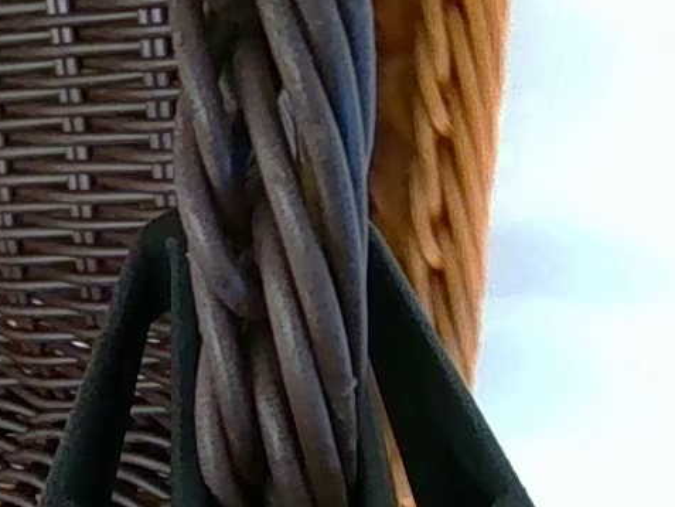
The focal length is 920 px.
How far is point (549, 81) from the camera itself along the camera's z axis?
321 millimetres

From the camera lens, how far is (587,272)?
33.6 cm

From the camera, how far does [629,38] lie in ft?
1.032

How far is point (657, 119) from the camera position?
0.319 meters

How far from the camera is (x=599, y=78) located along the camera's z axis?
319 millimetres

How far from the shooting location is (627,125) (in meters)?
0.322

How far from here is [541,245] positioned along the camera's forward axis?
0.338 metres
